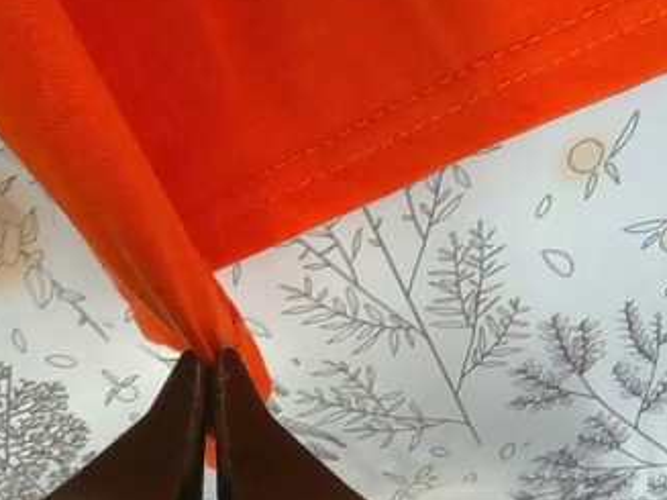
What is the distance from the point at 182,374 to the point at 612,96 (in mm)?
114

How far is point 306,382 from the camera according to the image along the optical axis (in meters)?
0.216

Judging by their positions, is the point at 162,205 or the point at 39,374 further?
the point at 39,374

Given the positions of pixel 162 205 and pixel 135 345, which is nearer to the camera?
pixel 162 205

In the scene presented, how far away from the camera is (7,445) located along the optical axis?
211 millimetres

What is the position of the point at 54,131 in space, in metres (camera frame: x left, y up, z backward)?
(0.046, 0.020, -0.128)

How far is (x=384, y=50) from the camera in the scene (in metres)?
0.164

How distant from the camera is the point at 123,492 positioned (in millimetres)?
77

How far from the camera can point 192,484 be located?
3.34 inches

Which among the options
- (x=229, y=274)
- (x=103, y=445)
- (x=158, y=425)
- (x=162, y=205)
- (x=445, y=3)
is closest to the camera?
(x=158, y=425)

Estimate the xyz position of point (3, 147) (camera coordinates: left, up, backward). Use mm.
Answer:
(69, 22, -161)

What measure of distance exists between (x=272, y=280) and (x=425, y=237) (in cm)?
3.8

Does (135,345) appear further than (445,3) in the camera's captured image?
Yes

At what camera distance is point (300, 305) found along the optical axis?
199mm

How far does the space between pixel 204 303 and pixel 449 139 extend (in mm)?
67

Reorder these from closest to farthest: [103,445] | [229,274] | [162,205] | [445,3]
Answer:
[162,205]
[445,3]
[229,274]
[103,445]

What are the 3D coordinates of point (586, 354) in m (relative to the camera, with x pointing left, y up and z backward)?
(-0.067, -0.028, -0.227)

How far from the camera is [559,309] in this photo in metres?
0.215

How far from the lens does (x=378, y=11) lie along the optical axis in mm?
159

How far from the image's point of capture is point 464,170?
185 mm

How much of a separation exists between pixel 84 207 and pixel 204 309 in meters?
0.029

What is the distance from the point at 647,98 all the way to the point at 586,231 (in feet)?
0.113

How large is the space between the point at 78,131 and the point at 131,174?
1.2cm
